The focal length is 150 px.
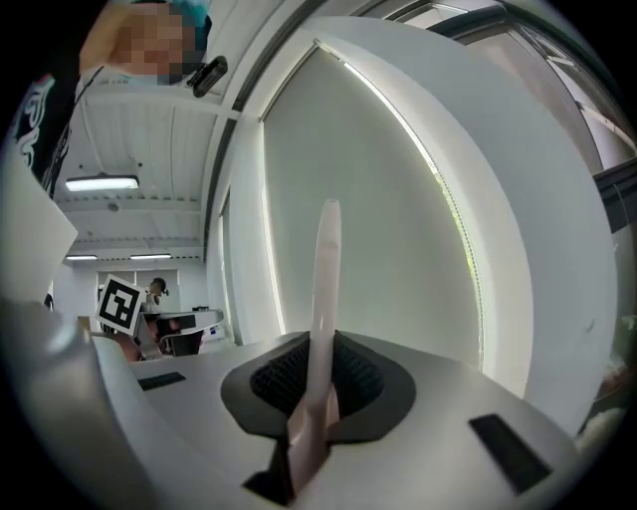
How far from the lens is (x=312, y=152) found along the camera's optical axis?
558mm

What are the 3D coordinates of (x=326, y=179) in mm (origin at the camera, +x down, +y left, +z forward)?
(-276, -30, 502)

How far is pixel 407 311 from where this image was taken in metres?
0.32

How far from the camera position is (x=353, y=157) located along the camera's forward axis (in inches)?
16.27

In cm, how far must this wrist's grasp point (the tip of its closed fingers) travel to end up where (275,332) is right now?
76.8

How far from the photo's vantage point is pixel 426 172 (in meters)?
0.27

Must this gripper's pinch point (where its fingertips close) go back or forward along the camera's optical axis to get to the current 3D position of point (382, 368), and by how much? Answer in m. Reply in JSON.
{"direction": "back", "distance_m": 0.048}

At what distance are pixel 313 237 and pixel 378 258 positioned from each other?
0.903 feet

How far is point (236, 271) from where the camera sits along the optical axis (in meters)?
0.79

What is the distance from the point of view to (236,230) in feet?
2.62

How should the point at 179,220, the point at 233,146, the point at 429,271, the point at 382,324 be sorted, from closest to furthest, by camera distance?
the point at 429,271 < the point at 382,324 < the point at 233,146 < the point at 179,220

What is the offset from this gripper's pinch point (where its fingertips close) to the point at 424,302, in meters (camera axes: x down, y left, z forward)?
(0.047, -0.243, 0.183)

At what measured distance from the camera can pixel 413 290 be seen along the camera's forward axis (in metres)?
0.31

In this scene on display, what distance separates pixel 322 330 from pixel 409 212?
1.096 feet

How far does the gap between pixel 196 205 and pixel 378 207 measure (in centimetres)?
310.7

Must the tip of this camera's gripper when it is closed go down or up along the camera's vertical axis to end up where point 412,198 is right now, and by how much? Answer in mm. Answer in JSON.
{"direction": "up", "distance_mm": 188}

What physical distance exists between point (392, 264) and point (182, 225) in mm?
3797

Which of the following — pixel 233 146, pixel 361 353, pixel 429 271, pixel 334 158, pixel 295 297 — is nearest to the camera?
pixel 361 353

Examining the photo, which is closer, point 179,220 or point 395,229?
point 395,229

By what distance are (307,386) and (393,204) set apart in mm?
386

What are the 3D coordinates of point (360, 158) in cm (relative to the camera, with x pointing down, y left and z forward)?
(-29.4, -12.6, 39.7)

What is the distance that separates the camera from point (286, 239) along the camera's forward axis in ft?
2.35

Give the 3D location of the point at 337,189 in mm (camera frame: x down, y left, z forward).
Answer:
(-221, -63, 467)

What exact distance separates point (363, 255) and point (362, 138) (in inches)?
14.11

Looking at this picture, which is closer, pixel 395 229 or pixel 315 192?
pixel 395 229

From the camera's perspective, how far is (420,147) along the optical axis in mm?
269
